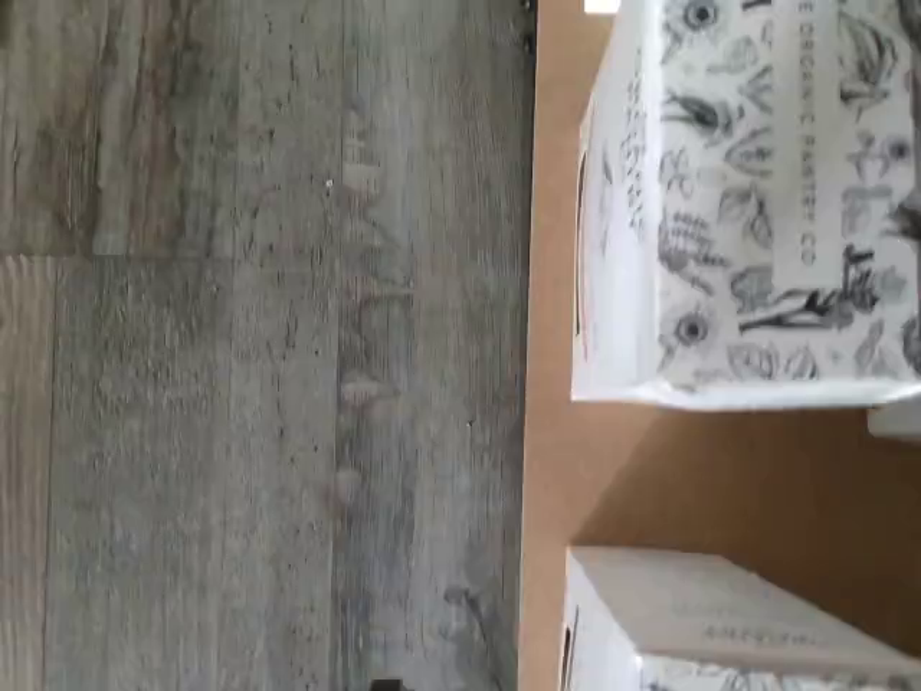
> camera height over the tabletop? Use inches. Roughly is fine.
15 inches
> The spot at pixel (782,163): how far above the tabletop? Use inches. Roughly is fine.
7 inches
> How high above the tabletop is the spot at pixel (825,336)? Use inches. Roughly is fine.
7 inches
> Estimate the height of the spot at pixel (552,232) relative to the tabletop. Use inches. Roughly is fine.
0 inches
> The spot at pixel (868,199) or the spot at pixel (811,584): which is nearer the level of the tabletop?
the spot at pixel (811,584)
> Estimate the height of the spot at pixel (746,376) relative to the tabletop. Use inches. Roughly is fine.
7 inches
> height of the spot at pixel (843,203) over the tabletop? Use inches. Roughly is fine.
7 inches
